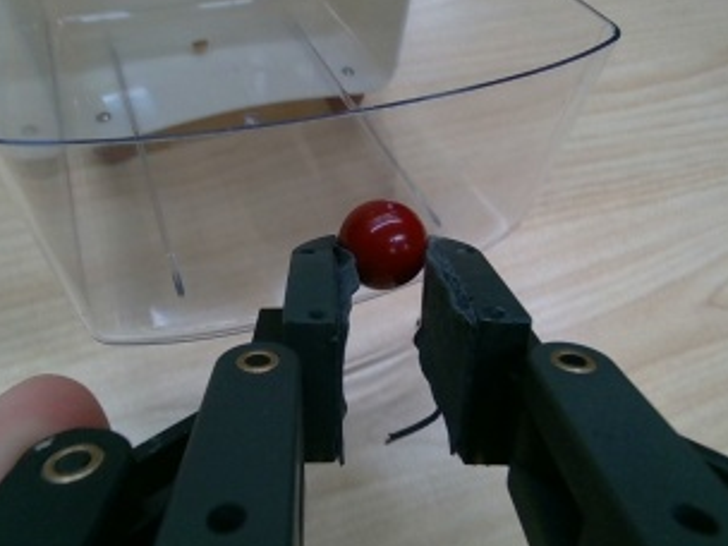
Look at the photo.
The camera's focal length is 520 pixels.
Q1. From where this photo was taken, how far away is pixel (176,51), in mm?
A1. The depth is 240 mm.

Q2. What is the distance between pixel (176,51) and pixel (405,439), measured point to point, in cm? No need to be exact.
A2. My estimate is 21 cm.

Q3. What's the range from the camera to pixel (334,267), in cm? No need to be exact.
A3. The depth is 10 cm.

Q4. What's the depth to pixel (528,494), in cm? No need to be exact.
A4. The camera is 7 cm from pixel (528,494).

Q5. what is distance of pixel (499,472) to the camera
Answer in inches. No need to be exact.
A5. Maybe 5 in.

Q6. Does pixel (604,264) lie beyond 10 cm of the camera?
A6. yes

